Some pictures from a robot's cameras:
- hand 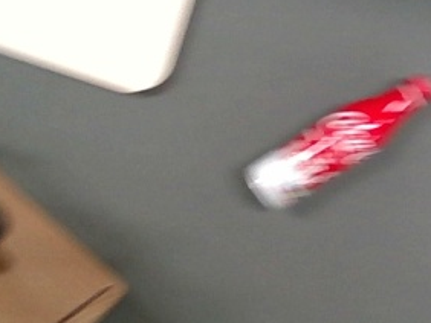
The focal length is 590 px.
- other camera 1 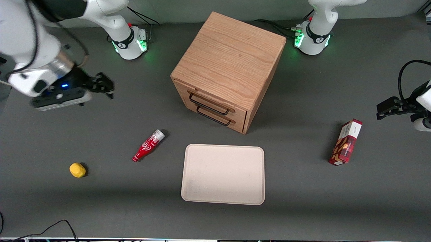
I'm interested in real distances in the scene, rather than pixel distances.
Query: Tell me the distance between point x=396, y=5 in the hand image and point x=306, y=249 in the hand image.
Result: 263 millimetres
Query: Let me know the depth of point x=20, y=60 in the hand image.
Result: 635 millimetres
